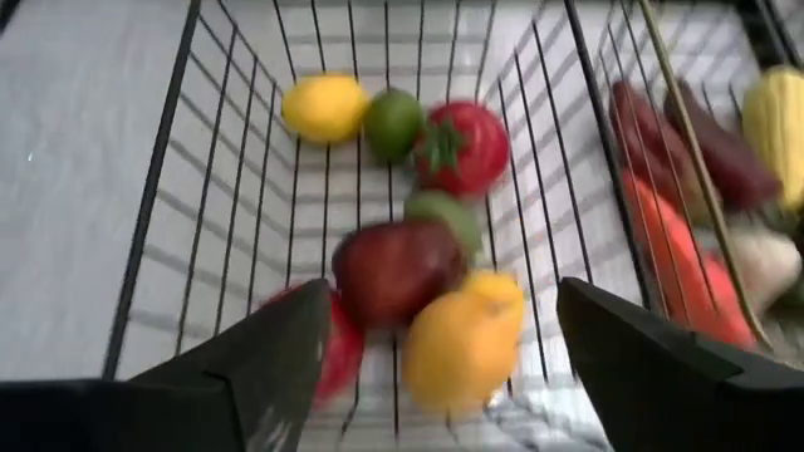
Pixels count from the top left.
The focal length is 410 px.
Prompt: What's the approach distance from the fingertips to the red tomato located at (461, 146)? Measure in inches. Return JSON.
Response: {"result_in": 7.0}

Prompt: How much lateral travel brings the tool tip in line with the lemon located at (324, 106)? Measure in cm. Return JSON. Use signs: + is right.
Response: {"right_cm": -7.0}

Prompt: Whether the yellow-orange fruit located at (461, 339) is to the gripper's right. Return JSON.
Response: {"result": true}

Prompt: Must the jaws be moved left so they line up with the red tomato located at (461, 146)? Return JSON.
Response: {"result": false}

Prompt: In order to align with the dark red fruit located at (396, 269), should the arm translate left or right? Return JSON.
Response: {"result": "left"}

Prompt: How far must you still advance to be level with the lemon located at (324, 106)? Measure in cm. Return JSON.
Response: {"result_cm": 22.0}

